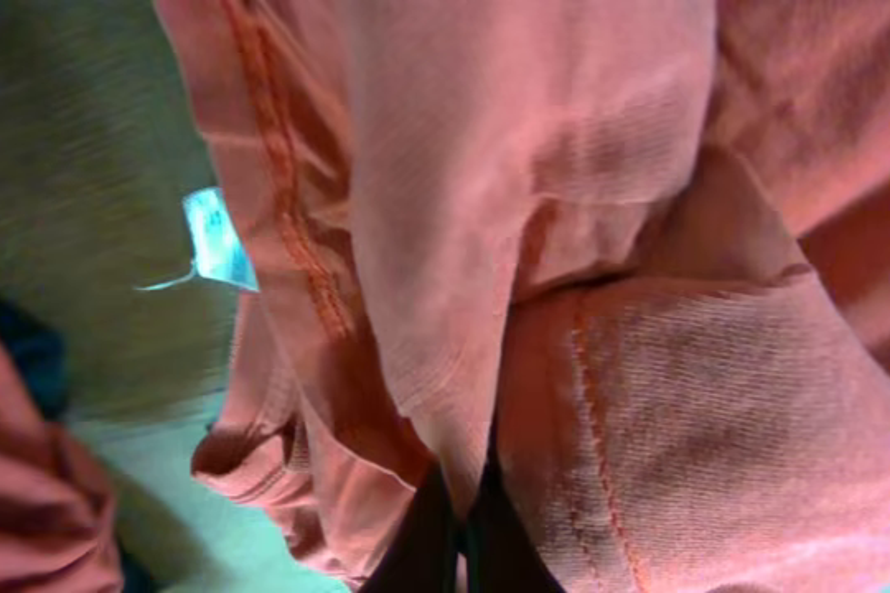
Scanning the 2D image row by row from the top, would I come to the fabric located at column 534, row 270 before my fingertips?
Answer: Yes.
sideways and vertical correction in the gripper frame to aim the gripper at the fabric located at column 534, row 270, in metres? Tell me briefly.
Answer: Shift 0.014 m right and 0.031 m up.
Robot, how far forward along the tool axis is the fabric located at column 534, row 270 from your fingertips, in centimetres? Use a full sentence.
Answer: The along-axis distance from the fingertips to the fabric located at column 534, row 270 works out to 2.6 cm.
